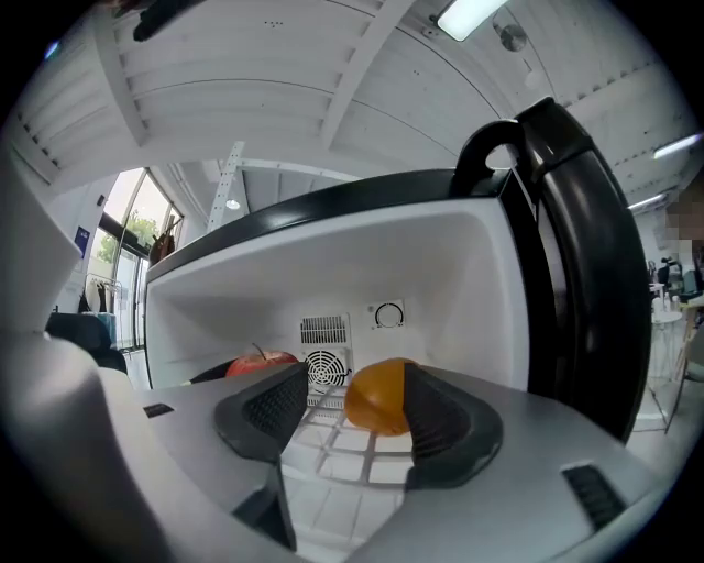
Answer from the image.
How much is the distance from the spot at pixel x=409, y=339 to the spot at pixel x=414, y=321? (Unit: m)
roughly 0.029 m
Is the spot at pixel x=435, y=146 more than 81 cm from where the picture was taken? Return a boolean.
True
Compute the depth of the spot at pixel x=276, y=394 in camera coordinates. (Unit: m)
0.062 m, roughly.
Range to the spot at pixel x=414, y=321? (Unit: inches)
That's 9.9 in.
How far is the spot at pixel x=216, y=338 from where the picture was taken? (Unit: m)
I'd estimate 0.238 m.
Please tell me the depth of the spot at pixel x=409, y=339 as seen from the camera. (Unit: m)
Roughly 0.250 m.
